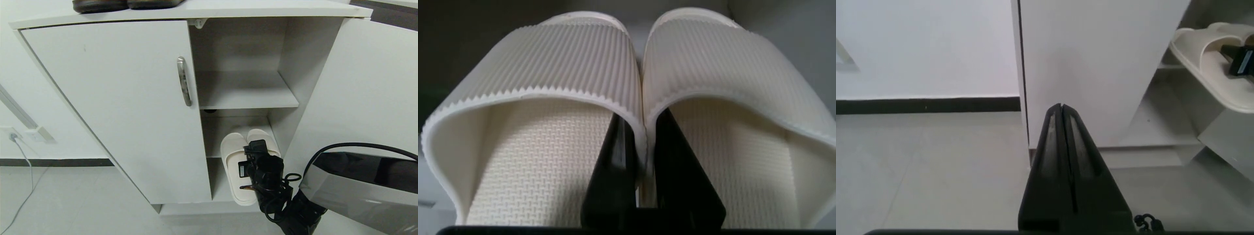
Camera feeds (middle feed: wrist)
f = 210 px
### Relative to the camera, is the surface at (467, 155) nearer than the surface at (638, 23)?
yes

### Relative to the camera, is the surface at (454, 179) nearer than the surface at (543, 17)?
yes

### Relative to the camera, is the surface at (635, 35) nearer than the surface at (457, 166)?
no

### Estimate the camera's range to the surface at (618, 14). Answer in millimeters.
282 millimetres

### Tell me the distance between the surface at (618, 14) and the surface at (457, 166). Answer in millimeters.
249 millimetres

